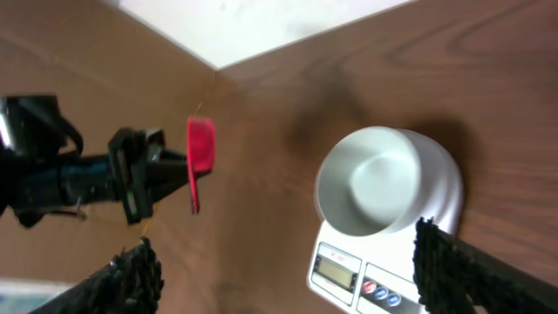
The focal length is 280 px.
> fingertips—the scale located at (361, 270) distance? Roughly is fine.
267 millimeters
